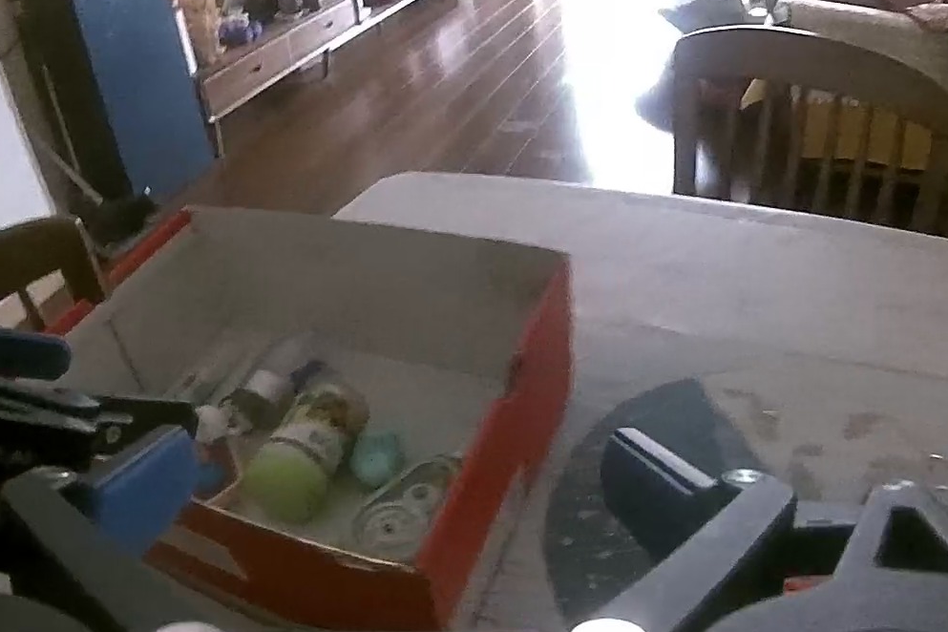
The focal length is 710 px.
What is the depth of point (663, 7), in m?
2.396
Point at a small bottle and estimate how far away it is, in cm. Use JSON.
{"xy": [285, 478], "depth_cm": 37.6}
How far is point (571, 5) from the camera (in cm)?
386.0
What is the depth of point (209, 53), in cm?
257.9
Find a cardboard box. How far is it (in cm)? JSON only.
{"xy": [451, 332], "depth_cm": 45.7}
